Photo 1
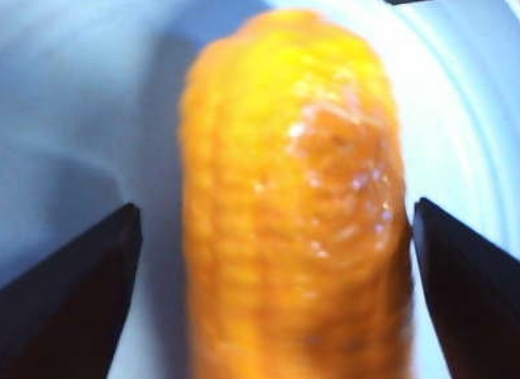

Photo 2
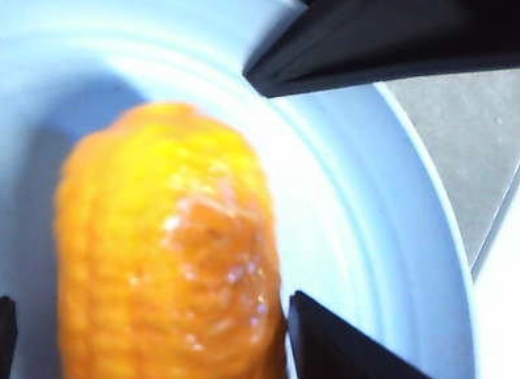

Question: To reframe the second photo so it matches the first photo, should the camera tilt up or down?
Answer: Down.

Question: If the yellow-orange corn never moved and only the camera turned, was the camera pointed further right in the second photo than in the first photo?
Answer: Yes.

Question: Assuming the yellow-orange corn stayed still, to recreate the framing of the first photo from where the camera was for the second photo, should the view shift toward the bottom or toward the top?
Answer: Toward the bottom.

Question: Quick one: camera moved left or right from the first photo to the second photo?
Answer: Right.

